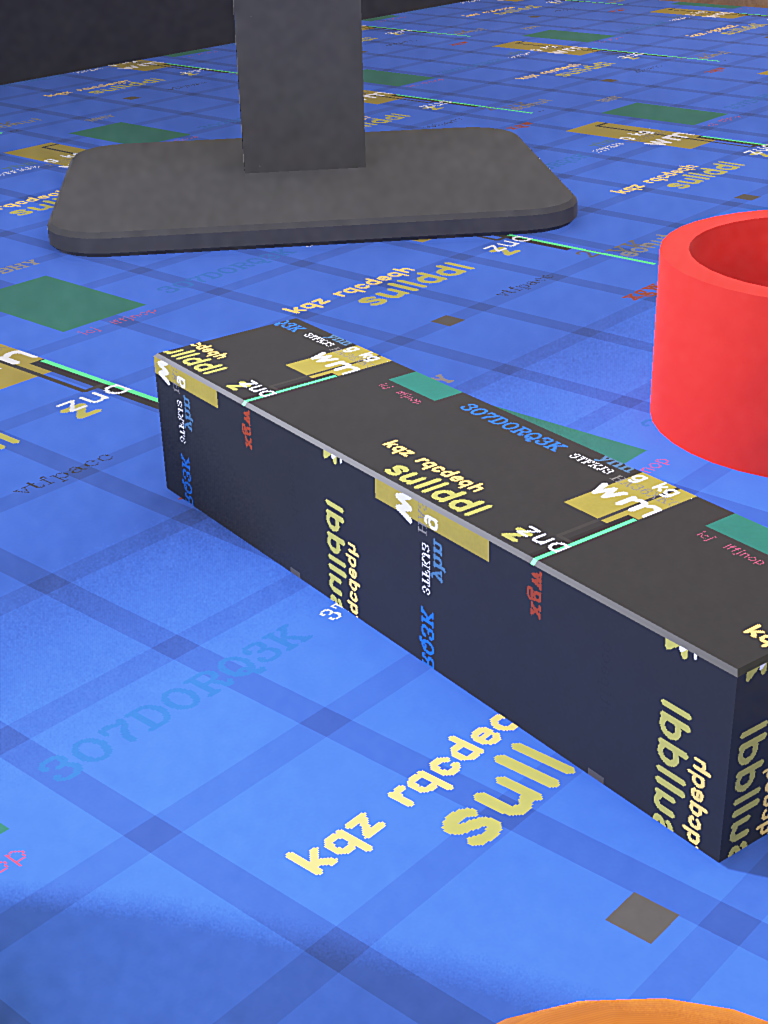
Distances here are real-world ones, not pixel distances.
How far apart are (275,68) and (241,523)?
0.349 m

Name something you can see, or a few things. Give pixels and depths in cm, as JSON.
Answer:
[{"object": "box", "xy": [496, 561], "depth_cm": 26.7}]

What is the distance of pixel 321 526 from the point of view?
317mm

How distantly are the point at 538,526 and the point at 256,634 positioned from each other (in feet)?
0.242

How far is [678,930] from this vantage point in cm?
22.8

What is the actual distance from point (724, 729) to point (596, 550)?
4.5 centimetres

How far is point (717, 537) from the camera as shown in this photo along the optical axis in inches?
10.41

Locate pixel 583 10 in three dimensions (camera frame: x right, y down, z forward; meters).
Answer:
(0.164, -0.412, 1.188)

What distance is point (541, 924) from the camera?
229 mm

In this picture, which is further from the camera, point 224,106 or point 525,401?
point 224,106

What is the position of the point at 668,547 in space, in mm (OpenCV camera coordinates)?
(51, 6, 261)

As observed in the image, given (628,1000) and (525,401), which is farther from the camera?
(525,401)

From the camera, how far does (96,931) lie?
0.231 metres

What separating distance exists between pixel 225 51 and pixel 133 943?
0.907 m

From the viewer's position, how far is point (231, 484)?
346mm

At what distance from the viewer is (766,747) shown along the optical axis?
23.7 cm

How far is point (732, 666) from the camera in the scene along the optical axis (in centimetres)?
22.5

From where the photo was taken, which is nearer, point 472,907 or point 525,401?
point 472,907
